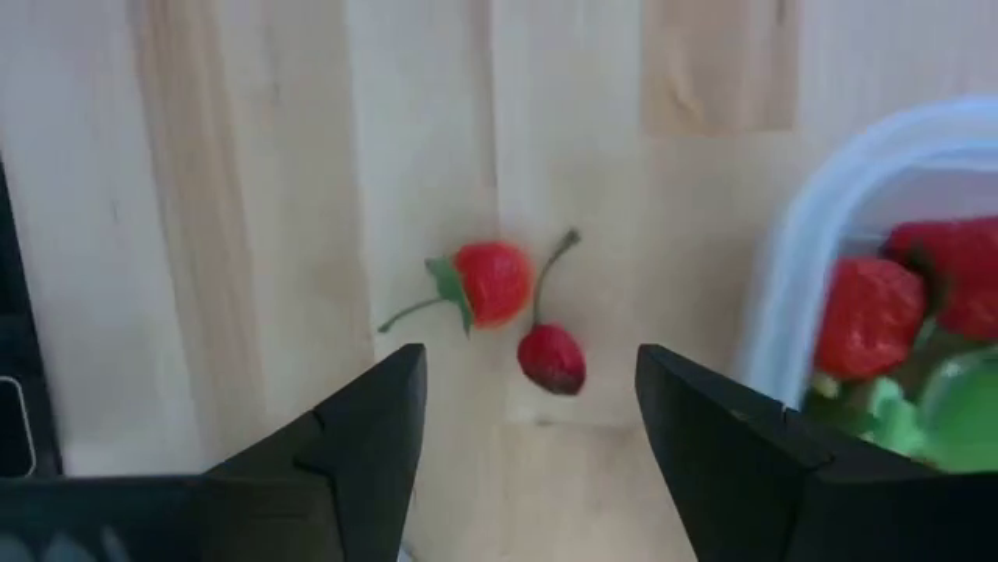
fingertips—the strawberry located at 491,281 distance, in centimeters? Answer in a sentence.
The separation between the fingertips and the strawberry located at 491,281 measures 4.5 cm.
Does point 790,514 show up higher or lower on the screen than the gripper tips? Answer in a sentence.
In the camera image, point 790,514 appears lower than the gripper tips.
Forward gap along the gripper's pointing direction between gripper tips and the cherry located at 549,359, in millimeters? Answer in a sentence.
The forward distance from the fingertips along the gripper's pointing direction to the cherry located at 549,359 is 38 mm.
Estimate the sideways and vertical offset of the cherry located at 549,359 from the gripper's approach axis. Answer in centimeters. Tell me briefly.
Move the gripper 0.5 cm right and 2.0 cm down.
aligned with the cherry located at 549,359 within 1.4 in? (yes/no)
yes
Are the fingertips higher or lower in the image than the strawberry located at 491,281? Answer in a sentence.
In the image, the fingertips appear lower than the strawberry located at 491,281.
